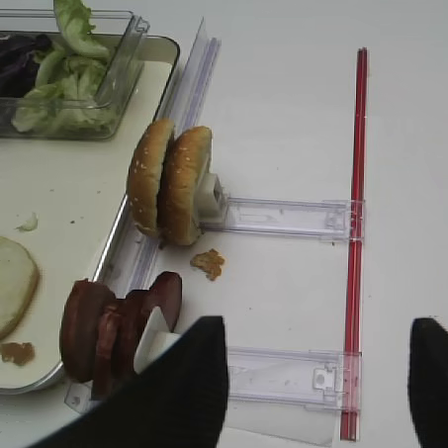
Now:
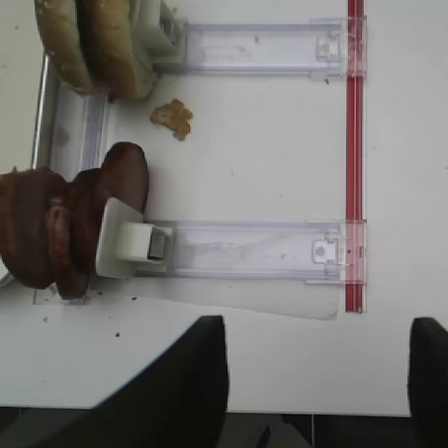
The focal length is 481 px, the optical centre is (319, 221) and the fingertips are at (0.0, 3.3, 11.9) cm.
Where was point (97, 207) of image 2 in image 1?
[143, 314]
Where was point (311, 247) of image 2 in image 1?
[312, 375]
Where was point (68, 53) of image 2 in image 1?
[148, 200]
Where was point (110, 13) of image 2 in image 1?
[183, 177]
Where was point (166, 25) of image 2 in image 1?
[216, 195]
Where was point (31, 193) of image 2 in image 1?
[93, 299]
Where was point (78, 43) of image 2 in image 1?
[157, 193]
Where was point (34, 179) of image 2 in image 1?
[97, 289]
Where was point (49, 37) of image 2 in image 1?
[137, 187]
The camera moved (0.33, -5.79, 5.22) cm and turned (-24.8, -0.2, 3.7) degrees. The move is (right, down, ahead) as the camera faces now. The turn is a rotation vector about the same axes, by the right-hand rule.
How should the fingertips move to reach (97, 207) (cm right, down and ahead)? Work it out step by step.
Same point in image 1: (143, 314)
Lens distortion: small
With the camera's turn undone = (143, 314) rotated by (24.8, 0.2, -3.7) degrees = (143, 114)
Parallax in y = 114 − 207 = -93 px
Pixels from centre = 114 − 221 = -107 px
Depth = (focal length × move down − pixels from centre × move ahead) / parallax = (481 × (-5.79) − (-107) × 5.22) / (-93) = (-2784.99 − (-558.54)) / (-93) = -2226.45 / (-93) = 23.9 cm
Right of the camera = (x − centre x) × depth / focal length = (97 − 319) × 23.9 / 481 = -11.0 cm
Down from the camera = (y − centre y) × depth / focal length = (207 − 221) × 23.9 / 481 = -0.7 cm
Offset = (right, down, depth) − fingertips = (-11.0, -0.7, 23.9) − (0.0, 3.3, 11.9) = (-11.0, -4.0, 12.0) cm
Is that point where the fingertips would close? no
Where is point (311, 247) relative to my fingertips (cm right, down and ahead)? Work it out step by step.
Same point in image 1: (312, 375)
Lens distortion: small
With the camera's turn undone = (312, 375) rotated by (24.8, 0.2, -3.7) degrees = (317, 162)
Parallax in y = 162 − 247 = -85 px
Pixels from centre = 162 − 221 = -59 px
Depth = (focal length × move down − pixels from centre × move ahead) / parallax = (481 × (-5.79) − (-59) × 5.22) / (-85) = (-2784.99 − (-307.98)) / (-85) = -2477.01 / (-85) = 29.1 cm
Right of the camera = (x − centre x) × depth / focal length = (311 − 319) × 29.1 / 481 = -0.5 cm
Down from the camera = (y − centre y) × depth / focal length = (247 − 221) × 29.1 / 481 = 1.6 cm
Offset = (right, down, depth) − fingertips = (-0.5, 1.6, 29.1) − (0.0, 3.3, 11.9) = (-0.5, -1.7, 17.2) cm
Is that point where the fingertips would close? no
